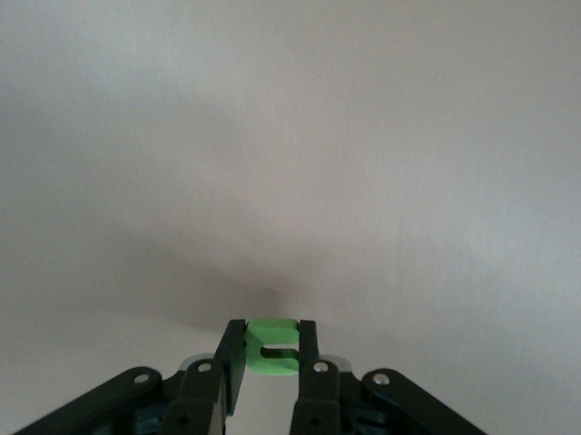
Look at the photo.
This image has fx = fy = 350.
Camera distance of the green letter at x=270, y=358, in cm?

Maybe 14.4 centimetres.

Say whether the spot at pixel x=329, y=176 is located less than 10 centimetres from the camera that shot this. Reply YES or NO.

NO

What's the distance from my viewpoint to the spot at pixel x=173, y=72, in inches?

Looks like 6.3 inches.

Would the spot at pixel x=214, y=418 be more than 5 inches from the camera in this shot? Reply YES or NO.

NO

